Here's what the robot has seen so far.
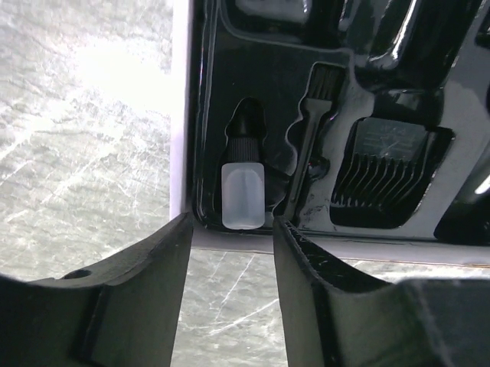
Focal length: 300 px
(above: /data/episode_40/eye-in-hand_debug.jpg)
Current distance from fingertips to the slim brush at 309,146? 5.2 centimeters
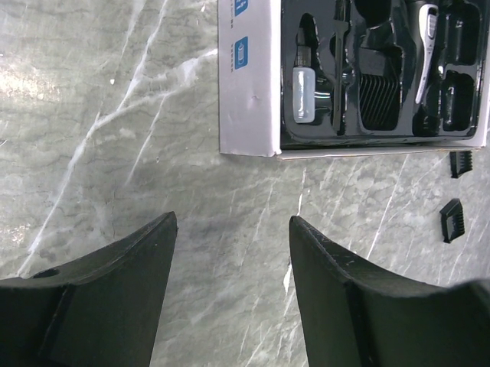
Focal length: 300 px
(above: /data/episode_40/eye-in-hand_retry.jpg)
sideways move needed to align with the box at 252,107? right by 1.0 centimeters
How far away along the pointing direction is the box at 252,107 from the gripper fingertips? 5.7 centimeters
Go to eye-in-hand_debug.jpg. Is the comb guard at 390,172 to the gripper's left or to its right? right
